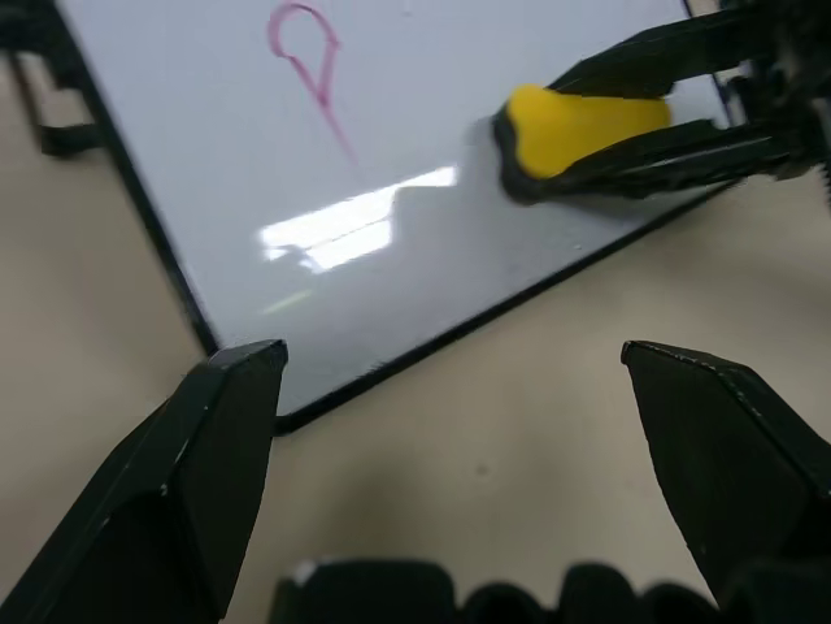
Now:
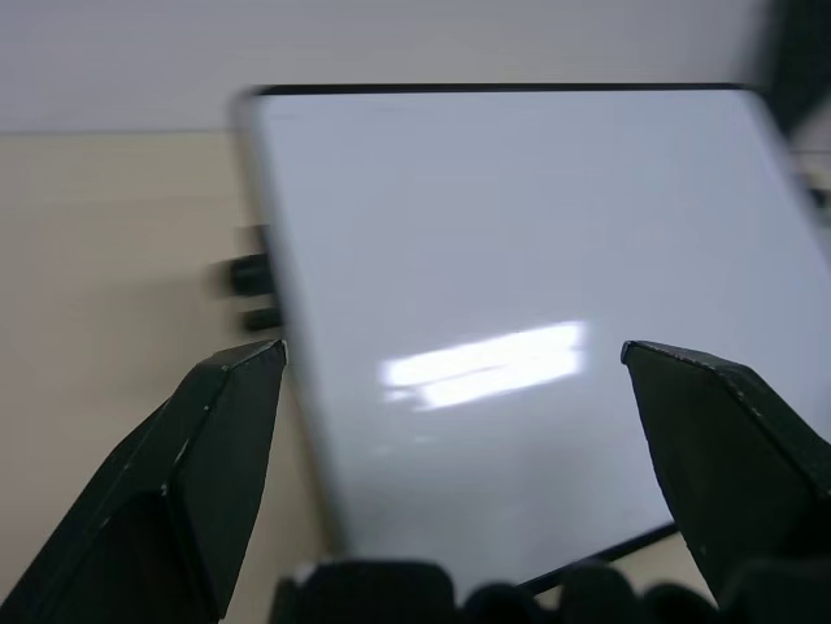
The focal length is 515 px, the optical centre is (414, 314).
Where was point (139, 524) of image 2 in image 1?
on the gripper
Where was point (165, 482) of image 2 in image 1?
on the gripper
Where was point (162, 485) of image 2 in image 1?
on the gripper
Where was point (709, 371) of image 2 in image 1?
on the gripper
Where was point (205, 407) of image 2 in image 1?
on the gripper
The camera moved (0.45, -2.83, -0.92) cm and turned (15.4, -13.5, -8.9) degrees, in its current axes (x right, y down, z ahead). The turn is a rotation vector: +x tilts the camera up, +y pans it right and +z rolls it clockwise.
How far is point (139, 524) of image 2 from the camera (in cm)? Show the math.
Match in image 1: it moves with the camera, so can't triangulate
Depth by eye ~ 5.9 cm
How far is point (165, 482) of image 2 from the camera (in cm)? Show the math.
Match in image 1: it moves with the camera, so can't triangulate
Depth by eye ~ 5.9 cm
